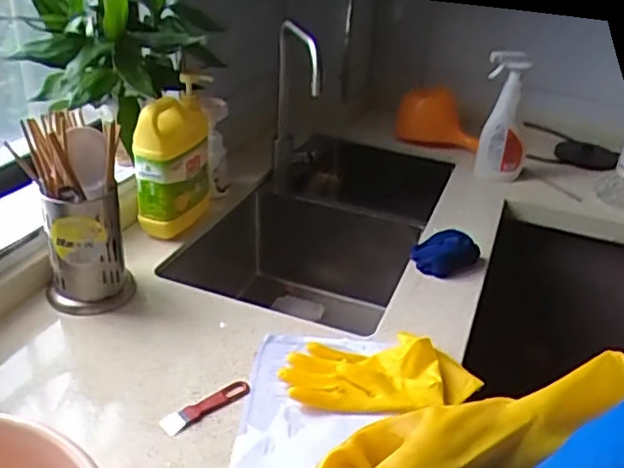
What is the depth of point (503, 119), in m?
1.264
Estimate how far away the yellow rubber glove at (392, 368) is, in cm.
78.2
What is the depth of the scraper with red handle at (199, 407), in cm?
72.6
